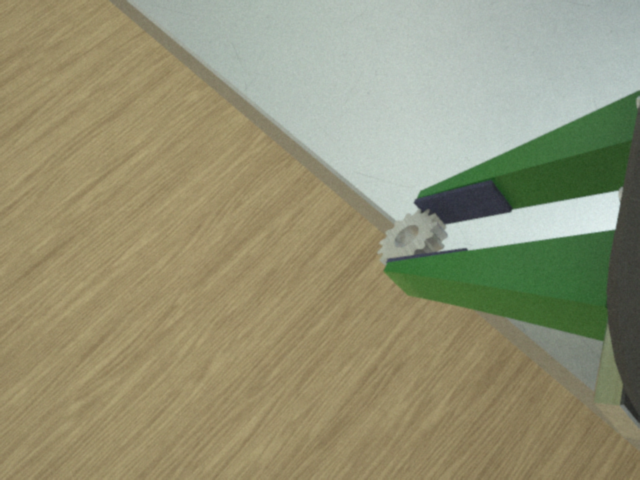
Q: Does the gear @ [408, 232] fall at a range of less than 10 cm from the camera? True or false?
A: false
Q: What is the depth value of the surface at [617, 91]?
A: about 33.6 cm
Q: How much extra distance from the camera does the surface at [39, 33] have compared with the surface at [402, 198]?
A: about 99.0 cm
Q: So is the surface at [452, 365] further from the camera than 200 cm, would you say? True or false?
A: false
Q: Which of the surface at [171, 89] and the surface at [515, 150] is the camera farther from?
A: the surface at [171, 89]
